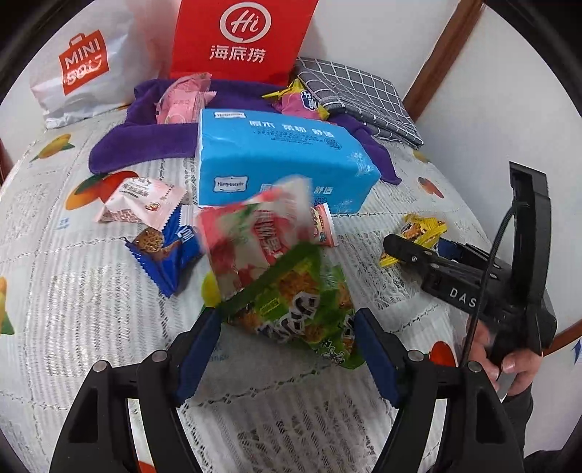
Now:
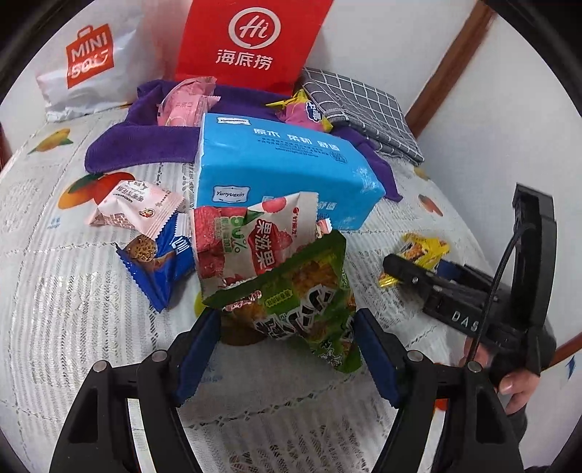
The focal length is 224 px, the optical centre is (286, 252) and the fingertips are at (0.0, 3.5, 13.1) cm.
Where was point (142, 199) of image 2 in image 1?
[147, 195]
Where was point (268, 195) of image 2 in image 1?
[266, 183]
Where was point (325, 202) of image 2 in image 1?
[322, 187]
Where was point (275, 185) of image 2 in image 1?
[272, 173]
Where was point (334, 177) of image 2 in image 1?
[330, 163]
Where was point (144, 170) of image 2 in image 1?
[147, 167]
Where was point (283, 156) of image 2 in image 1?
[278, 145]
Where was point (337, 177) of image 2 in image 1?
[332, 163]
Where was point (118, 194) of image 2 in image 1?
[124, 191]
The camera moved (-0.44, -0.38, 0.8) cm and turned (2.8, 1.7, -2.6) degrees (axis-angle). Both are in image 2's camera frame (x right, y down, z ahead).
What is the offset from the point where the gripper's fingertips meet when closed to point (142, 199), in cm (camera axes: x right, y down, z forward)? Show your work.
In image 1: (147, 195)
Lens distortion: too large to triangulate
Depth ~ 12.7 cm
Right of the camera ~ -9.8 cm
Down from the camera ~ -3.6 cm
From the fingertips = (right, down, depth) - fingertips = (-9.8, -3.6, 12.7) - (0.0, 3.5, 13.1) = (-9.8, -7.1, -0.4) cm
Between the fingers? no
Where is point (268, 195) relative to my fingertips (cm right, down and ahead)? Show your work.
In image 1: (266, 183)
Lens distortion: small
Without the rotation = (266, 183) rotated by (-2.8, -1.7, 2.6) degrees = (262, 194)
Shift in x = 262 - 268 = -6 px, too small to triangulate
Depth ~ 14.9 cm
Right of the camera = (x - centre x) * depth / focal length = (268 - 286) * 14.9 / 224 = -1.2 cm
Down from the camera = (y - centre y) * depth / focal length = (195 - 252) * 14.9 / 224 = -3.8 cm
From the fingertips = (right, down, depth) - fingertips = (-1.2, -3.8, 14.9) - (0.0, 3.5, 13.1) = (-1.2, -7.3, 1.8) cm
Between the fingers? no
